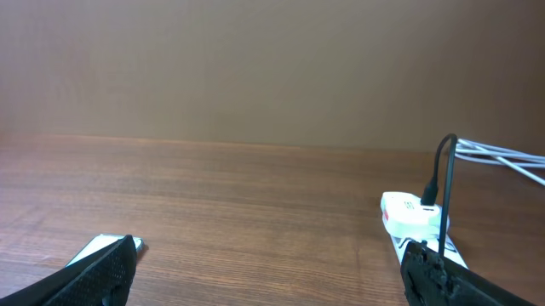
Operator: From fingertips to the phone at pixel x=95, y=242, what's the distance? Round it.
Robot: Around 35 cm to the phone at pixel x=95, y=242.
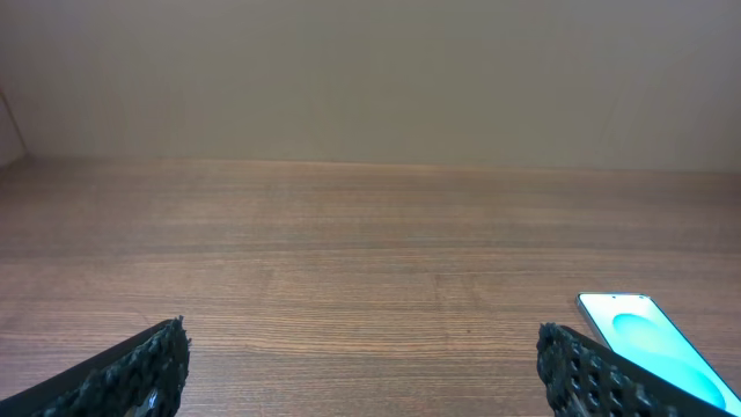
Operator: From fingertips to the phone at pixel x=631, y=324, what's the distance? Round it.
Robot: Around 33 cm to the phone at pixel x=631, y=324.
